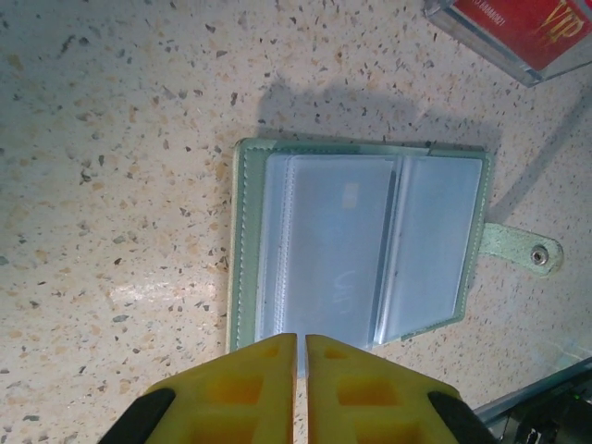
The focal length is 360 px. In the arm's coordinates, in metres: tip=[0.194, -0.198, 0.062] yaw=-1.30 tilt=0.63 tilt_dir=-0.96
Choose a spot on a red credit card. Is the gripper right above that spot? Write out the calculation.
Red credit card: at (539, 30)
Going straight down, the gripper lands at: (229, 288)
Error right in the picture ≈ 0.160 m
Error up in the picture ≈ 0.100 m
Picture right, in the arm's axes = (cos(yaw), sin(yaw)) = (cos(-1.30), sin(-1.30)) = (0.267, -0.964)
Picture up, in the arm's axes = (-sin(yaw), cos(yaw)) = (0.964, 0.267)
Move = error right × picture right + error up × picture up = 0.160 × (0.267, -0.964) + 0.100 × (0.964, 0.267) = (0.139, -0.128) m
Goal = tip + move = (0.194, -0.198) + (0.139, -0.128) = (0.333, -0.326) m
Distance to move = √(0.139² + (-0.128)²) = 0.189 m
Lined up (within 0.02 m)? 0.189 ≥ 0.02, so no
